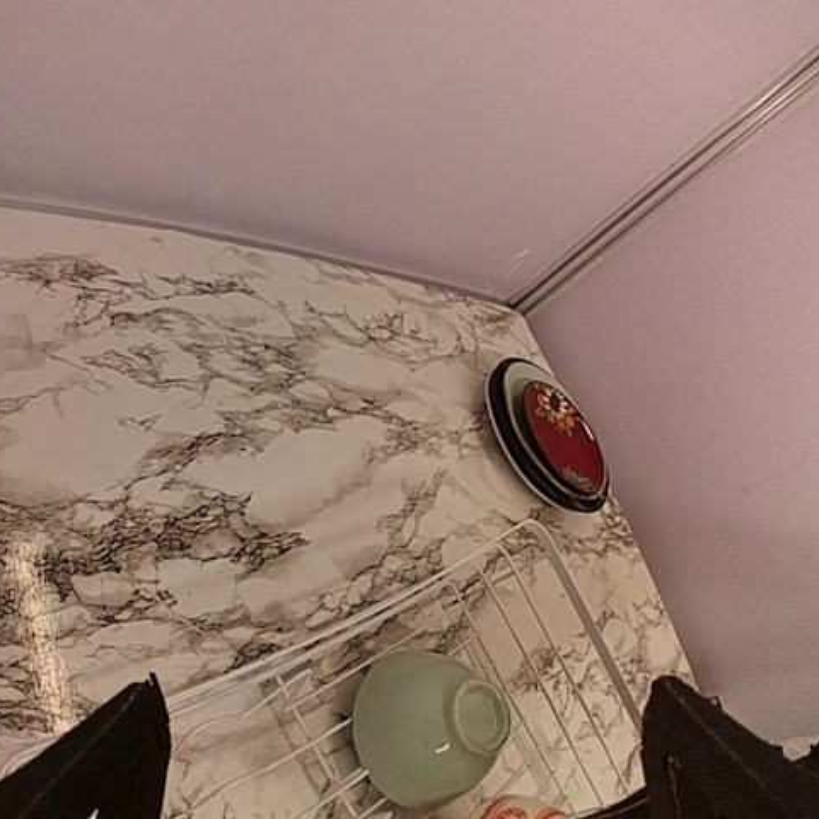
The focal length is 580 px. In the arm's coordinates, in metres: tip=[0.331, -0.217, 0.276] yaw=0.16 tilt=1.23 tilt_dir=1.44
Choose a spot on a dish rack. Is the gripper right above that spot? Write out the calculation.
Dish rack: at (260, 734)
Going straight down, the gripper lands at: (99, 760)
Offset right in the picture ≈ 0.100 m
Offset up in the picture ≈ 0.037 m
Picture right, in the arm's axes = (cos(yaw), sin(yaw)) = (cos(0.16), sin(0.16)) = (0.987, 0.159)
Picture up, in the arm's axes = (-sin(yaw), cos(yaw)) = (-0.159, 0.987)
Move = offset right · picture right + offset up · picture up = 0.100 · (0.987, 0.159) + 0.037 · (-0.159, 0.987) = (0.093, 0.052) m
New position = tip + move = (0.331, -0.217) + (0.093, 0.052) = (0.424, -0.165) m
Distance to move = √(0.093² + 0.052²) = 0.107 m
Lined up (within 0.02 m)? 0.107 ≥ 0.02, so no
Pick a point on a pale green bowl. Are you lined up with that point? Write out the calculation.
Pale green bowl: at (430, 720)
Going straight down, the gripper lands at: (99, 760)
Offset right in the picture ≈ 0.180 m
Offset up in the picture ≈ 0.047 m
Picture right, in the arm's axes = (cos(yaw), sin(yaw)) = (cos(0.16), sin(0.16)) = (0.987, 0.159)
Picture up, in the arm's axes = (-sin(yaw), cos(yaw)) = (-0.159, 0.987)
Move = offset right · picture right + offset up · picture up = 0.180 · (0.987, 0.159) + 0.047 · (-0.159, 0.987) = (0.170, 0.075) m
New position = tip + move = (0.331, -0.217) + (0.170, 0.075) = (0.501, -0.142) m
Distance to move = √(0.170² + 0.075²) = 0.186 m
Lined up (within 0.02 m)? 0.186 ≥ 0.02, so no
